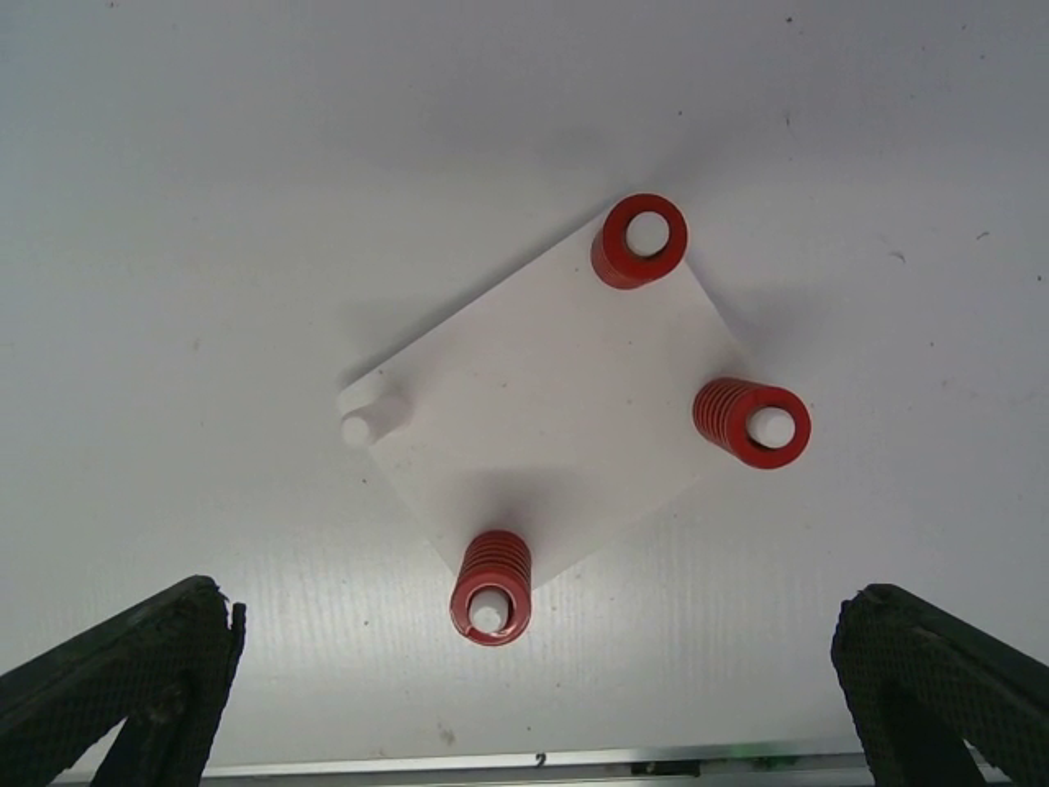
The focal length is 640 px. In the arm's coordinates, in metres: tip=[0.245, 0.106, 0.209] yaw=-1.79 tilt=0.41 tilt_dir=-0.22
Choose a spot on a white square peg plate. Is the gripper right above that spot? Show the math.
White square peg plate: pixel (541, 409)
Going straight down, the gripper lands at: (530, 448)
Error right in the image ≈ 0.006 m
Error up in the image ≈ 0.017 m
Image right, in the arm's axes = (cos(yaw), sin(yaw)) = (cos(-1.79), sin(-1.79)) = (-0.217, -0.976)
Image up, in the arm's axes = (-sin(yaw), cos(yaw)) = (0.976, -0.217)
Move = error right × image right + error up × image up = 0.006 × (-0.217, -0.976) + 0.017 × (0.976, -0.217) = (0.015, -0.010) m
Goal = tip + move = (0.245, 0.106) + (0.015, -0.010) = (0.260, 0.096) m
Distance to move = √(0.015² + (-0.010)²) = 0.018 m
Lined up (within 0.02 m)? 0.018 < 0.02, so yes
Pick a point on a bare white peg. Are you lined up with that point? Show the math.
Bare white peg: pixel (356, 430)
Going straight down, the gripper lands at: (530, 448)
Error right in the image ≈ -0.060 m
Error up in the image ≈ 0.015 m
Image right, in the arm's axes = (cos(yaw), sin(yaw)) = (cos(-1.79), sin(-1.79)) = (-0.217, -0.976)
Image up, in the arm's axes = (-sin(yaw), cos(yaw)) = (0.976, -0.217)
Move = error right × image right + error up × image up = -0.060 × (-0.217, -0.976) + 0.015 × (0.976, -0.217) = (0.028, 0.055) m
Goal = tip + move = (0.245, 0.106) + (0.028, 0.055) = (0.273, 0.161) m
Distance to move = √(0.028² + 0.055²) = 0.062 m
Lined up (within 0.02 m)? 0.062 ≥ 0.02, so no
